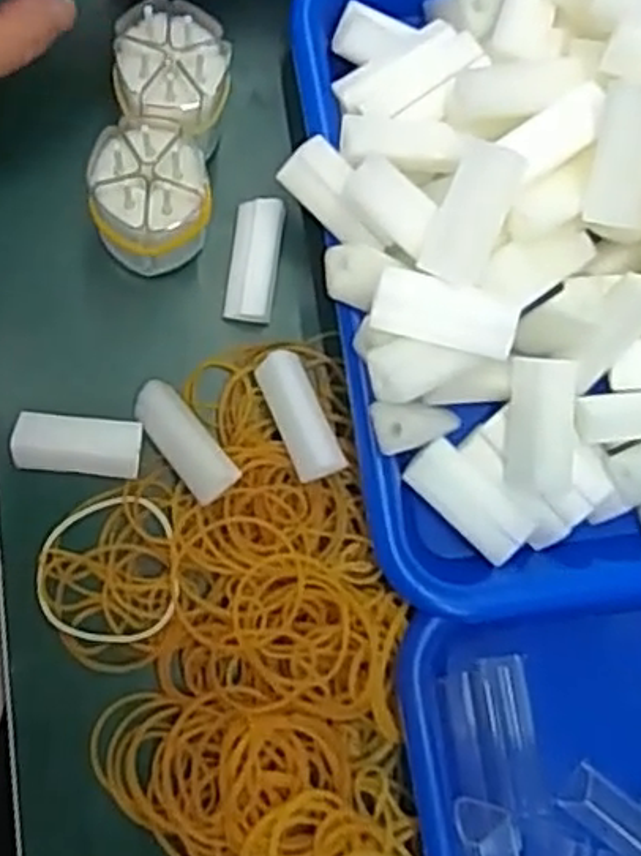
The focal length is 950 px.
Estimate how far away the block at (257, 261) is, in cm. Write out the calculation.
Endpoints: (263, 197), (245, 323)
Actual span ≈ 4.9 cm
Span in pixels = √((263 - 245)² + (323 - 197)²) = 127 px
Depth = focal length · actual span / span in pixels = 950 · 4.9 / 127 = 36.7 cm
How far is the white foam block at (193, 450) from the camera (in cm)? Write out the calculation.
Endpoints: (141, 387), (224, 493)
Actual span ≈ 4.8 cm
Span in pixels = √((224 - 141)² + (493 - 387)²) = 135 px
Depth = focal length · actual span / span in pixels = 950 · 4.8 / 135 = 33.8 cm
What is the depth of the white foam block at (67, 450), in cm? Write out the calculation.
Endpoints: (9, 440), (141, 452)
Actual span ≈ 4.8 cm
Span in pixels = √((141 - 9)² + (452 - 440)²) = 133 px
Depth = focal length · actual span / span in pixels = 950 · 4.8 / 133 = 34.3 cm
